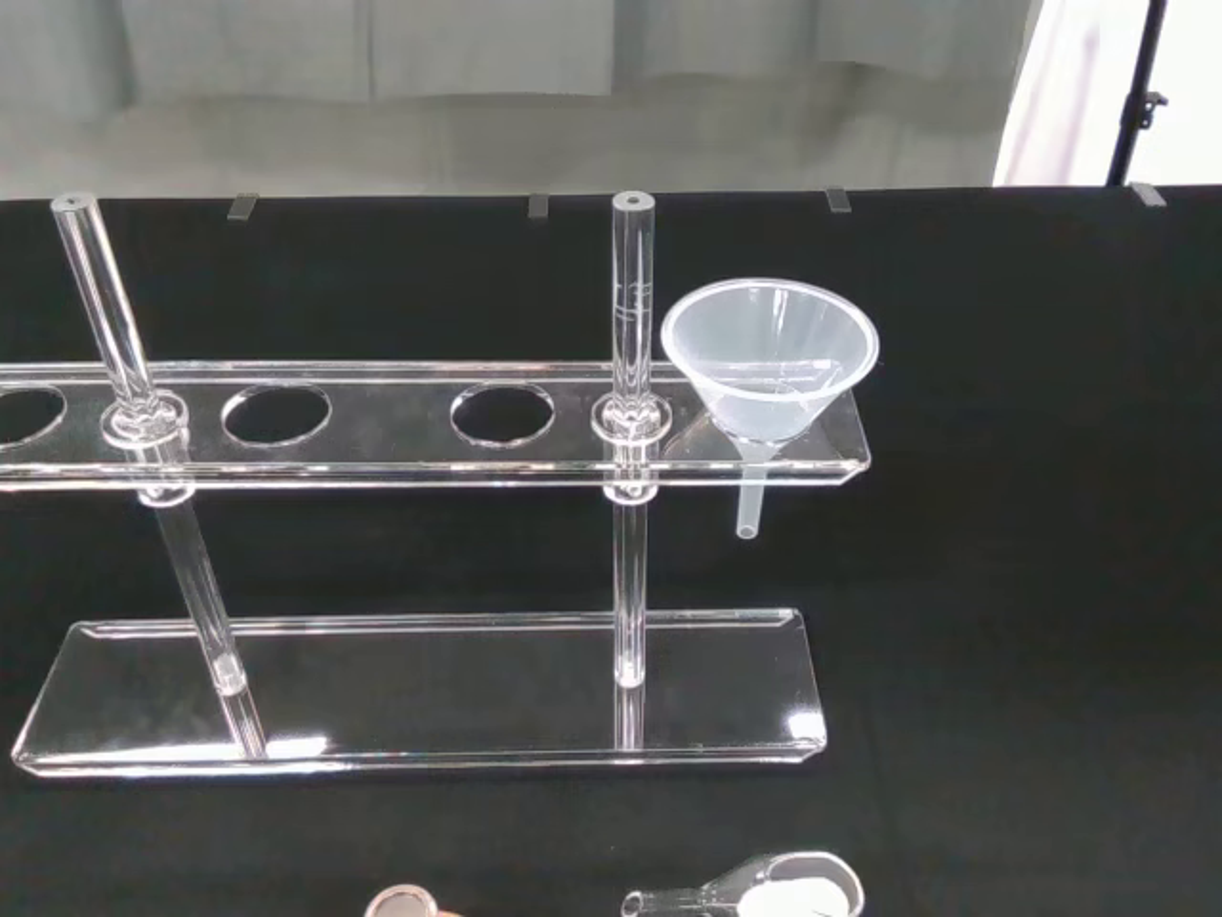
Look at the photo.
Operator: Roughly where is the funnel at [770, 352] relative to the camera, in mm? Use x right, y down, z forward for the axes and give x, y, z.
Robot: (68, -48, 517)
